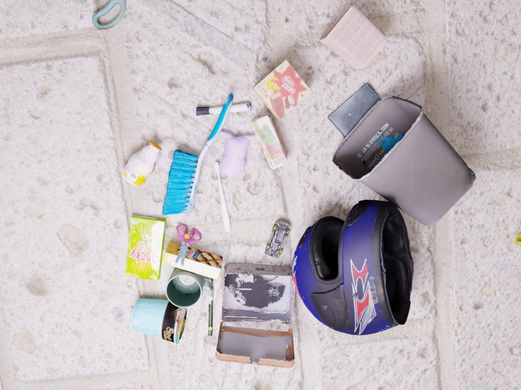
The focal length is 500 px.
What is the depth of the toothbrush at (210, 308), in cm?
125.9
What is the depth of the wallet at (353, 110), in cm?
115.4
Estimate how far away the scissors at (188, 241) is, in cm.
117.9
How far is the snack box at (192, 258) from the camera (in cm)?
120.0
